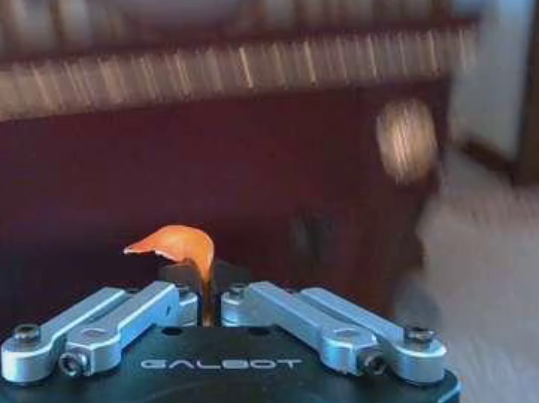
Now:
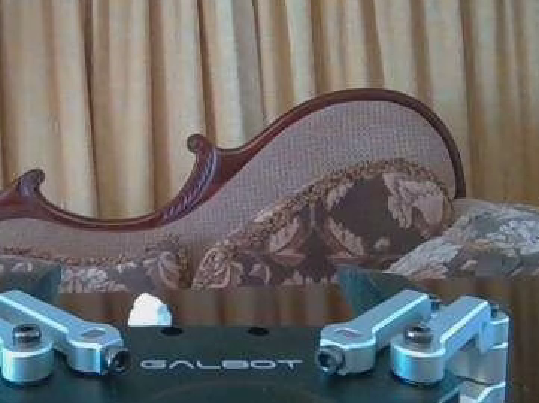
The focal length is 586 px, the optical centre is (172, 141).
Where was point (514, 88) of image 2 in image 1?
out of view
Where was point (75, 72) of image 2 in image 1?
out of view
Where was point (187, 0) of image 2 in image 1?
out of view
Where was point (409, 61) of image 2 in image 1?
out of view
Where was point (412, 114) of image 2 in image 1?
out of view
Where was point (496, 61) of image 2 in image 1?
out of view
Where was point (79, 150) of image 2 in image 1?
out of view
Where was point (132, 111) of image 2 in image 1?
out of view
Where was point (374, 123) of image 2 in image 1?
out of view
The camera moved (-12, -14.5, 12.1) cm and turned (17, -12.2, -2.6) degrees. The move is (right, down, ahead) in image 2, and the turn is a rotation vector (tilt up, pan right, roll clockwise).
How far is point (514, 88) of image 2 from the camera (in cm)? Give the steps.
Same point in image 1: out of view, so can't triangulate
Estimated depth ≈ 230.9 cm
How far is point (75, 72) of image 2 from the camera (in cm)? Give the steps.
Same point in image 1: out of view, so can't triangulate
Estimated depth ≈ 243.1 cm
